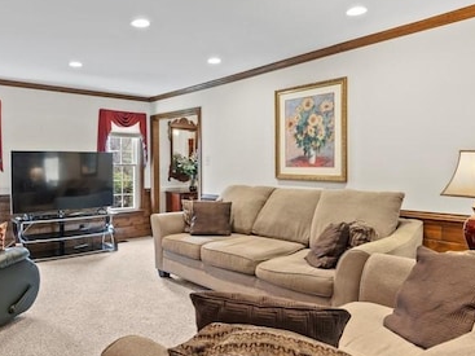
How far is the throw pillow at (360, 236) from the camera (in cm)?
296.7
